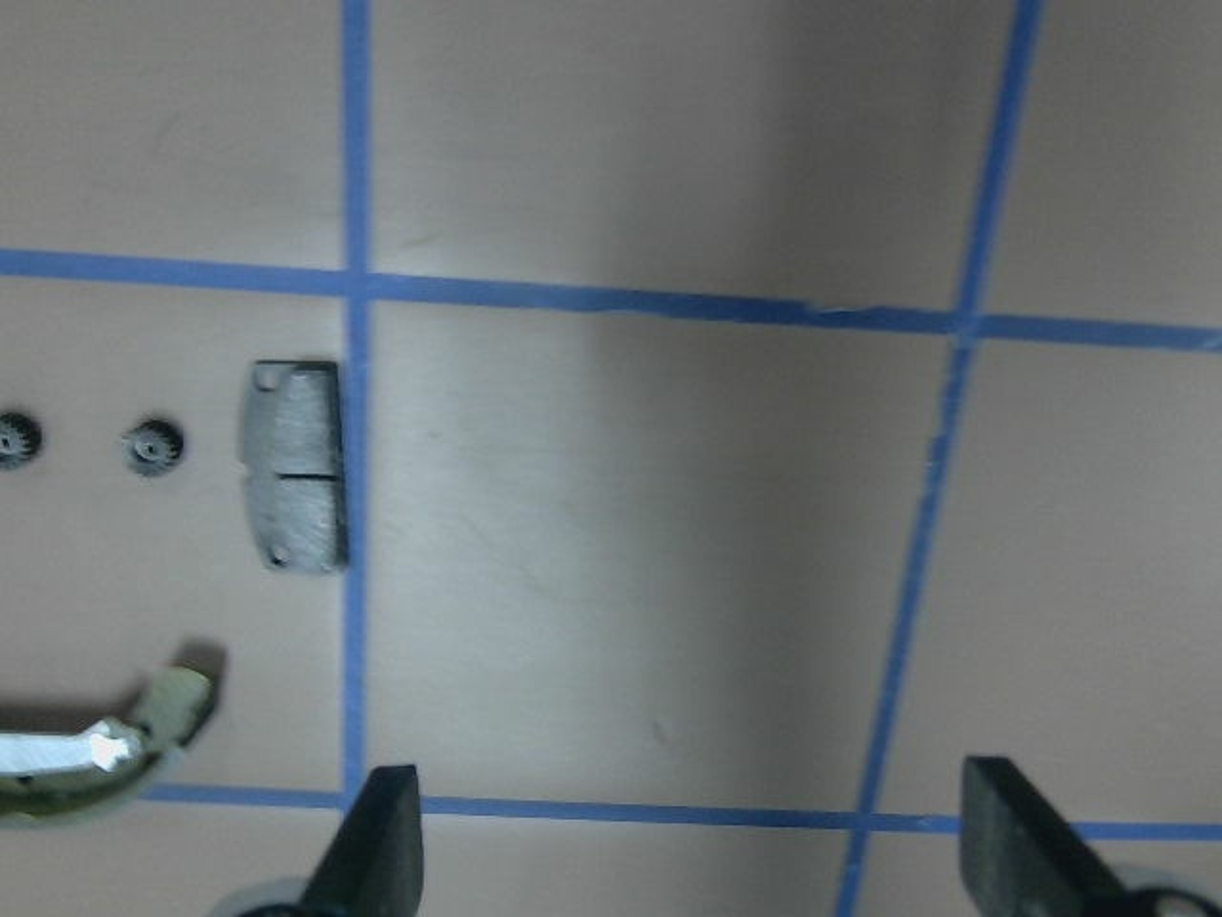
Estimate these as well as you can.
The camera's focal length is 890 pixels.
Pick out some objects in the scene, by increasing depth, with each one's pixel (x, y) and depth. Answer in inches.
1. small black gear: [20, 436], 15.0 in
2. small black gear: [153, 447], 15.3 in

